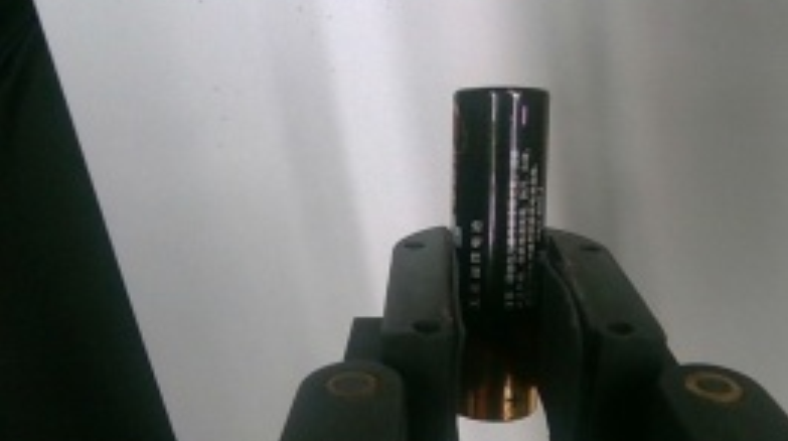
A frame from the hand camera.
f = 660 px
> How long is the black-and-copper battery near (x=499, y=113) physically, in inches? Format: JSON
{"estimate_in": 2.1}
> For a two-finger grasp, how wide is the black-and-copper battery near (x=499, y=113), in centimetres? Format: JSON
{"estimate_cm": 1.4}
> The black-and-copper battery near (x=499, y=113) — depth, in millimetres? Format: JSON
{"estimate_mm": 98}
